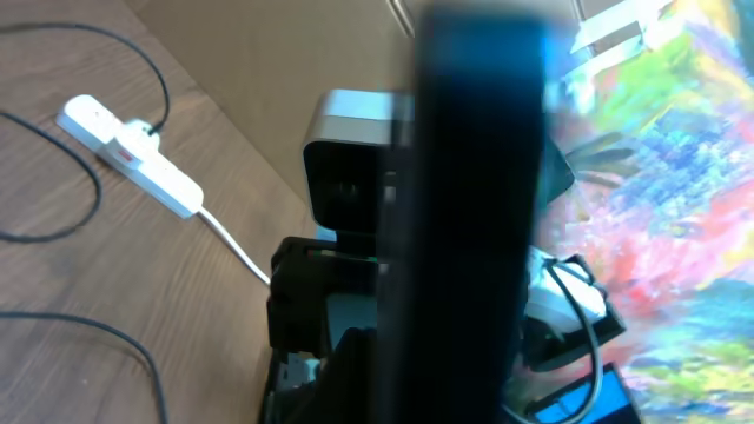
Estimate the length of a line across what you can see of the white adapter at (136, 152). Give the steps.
Real size ≈ 6.4 cm
Endpoints: (122, 172), (150, 134)
Apparent size = sqrt((150 - 122)^2 + (172 - 134)^2) = 47 px
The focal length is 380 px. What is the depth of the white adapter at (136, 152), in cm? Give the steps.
Distance from the camera = focal length * real size / apparent size = 380 * 6.4 / 47 = 51.7 cm
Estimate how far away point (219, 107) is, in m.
0.85
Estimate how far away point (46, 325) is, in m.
0.36
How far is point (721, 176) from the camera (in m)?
1.04
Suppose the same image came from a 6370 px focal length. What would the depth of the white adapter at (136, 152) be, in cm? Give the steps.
Distance from the camera = focal length * real size / apparent size = 6370 * 6.4 / 47 = 867.4 cm
